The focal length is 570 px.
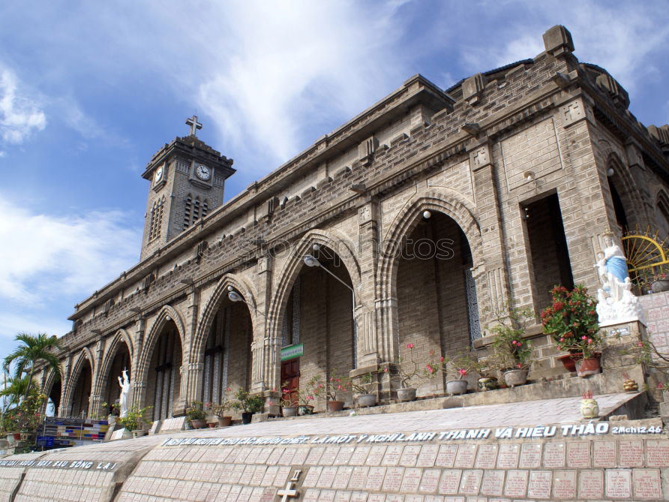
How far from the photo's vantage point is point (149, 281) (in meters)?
29.0

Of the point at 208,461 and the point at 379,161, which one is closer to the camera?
the point at 208,461

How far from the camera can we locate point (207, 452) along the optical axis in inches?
284

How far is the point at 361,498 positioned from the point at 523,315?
674cm

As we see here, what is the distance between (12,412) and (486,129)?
20.6m

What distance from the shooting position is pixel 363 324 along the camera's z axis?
13.6 m

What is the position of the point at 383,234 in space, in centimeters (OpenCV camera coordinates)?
(123, -41, 1431)

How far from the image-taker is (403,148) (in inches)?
567

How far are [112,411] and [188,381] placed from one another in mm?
10843

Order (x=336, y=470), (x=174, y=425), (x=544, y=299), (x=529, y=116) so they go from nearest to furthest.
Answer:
(x=336, y=470), (x=529, y=116), (x=544, y=299), (x=174, y=425)

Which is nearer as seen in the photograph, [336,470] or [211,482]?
[336,470]

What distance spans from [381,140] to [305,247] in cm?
585

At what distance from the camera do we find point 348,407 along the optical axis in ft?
45.1

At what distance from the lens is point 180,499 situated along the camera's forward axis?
6.23 m

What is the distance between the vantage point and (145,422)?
22.2m

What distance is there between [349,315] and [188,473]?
39.4ft

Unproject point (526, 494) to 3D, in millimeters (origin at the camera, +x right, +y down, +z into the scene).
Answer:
(1358, 1722, 4051)

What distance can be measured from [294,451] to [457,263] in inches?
423

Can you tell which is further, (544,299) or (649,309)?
(544,299)

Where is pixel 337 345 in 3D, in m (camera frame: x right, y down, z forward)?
(0.11, 3.10, 18.71)

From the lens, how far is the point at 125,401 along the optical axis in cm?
2243

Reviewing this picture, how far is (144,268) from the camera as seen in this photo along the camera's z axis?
29.6 m

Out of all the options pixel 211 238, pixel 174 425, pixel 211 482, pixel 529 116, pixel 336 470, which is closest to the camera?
pixel 336 470
